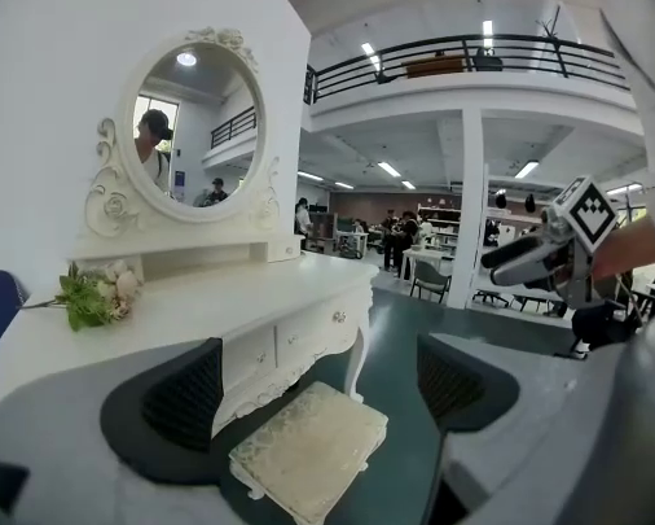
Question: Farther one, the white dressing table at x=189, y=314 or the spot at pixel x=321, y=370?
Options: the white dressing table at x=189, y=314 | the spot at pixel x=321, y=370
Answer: the spot at pixel x=321, y=370

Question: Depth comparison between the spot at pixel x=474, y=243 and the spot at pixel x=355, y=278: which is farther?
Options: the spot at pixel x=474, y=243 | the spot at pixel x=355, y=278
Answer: the spot at pixel x=474, y=243

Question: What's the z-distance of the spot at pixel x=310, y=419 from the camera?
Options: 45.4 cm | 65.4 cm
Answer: 45.4 cm

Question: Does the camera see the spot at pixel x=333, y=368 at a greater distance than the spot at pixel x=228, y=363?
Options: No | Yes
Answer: Yes

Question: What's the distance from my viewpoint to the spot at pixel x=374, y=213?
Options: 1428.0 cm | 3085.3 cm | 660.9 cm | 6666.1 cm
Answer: 660.9 cm

